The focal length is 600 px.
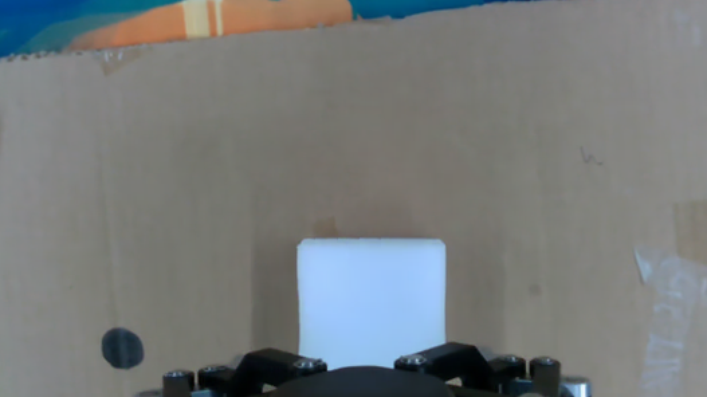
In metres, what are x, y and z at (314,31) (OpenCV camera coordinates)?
(-0.020, -0.087, 0.317)

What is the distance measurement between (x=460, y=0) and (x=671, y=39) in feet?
0.36

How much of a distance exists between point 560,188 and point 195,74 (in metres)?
0.20

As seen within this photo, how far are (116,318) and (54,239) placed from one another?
5.3cm

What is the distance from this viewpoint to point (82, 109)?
0.32 m

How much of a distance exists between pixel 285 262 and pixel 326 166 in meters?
0.06

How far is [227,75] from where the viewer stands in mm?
319

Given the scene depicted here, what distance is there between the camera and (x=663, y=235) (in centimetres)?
30.8

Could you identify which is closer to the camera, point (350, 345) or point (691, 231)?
point (350, 345)

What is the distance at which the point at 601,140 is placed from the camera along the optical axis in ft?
1.01

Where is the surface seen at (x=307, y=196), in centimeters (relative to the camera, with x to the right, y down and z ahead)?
(-2.4, -0.1, 31.8)

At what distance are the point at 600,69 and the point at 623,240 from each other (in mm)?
89

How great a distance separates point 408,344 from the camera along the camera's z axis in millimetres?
282

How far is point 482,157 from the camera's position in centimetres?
31.3

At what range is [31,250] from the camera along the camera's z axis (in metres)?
0.32

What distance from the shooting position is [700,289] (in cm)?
30.7

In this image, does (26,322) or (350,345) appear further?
(26,322)

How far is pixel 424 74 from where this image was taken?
314 mm

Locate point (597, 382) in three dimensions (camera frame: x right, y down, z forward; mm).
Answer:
(125, 94, 310)

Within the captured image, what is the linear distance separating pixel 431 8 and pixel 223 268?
0.17 metres

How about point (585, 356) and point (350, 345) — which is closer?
point (350, 345)
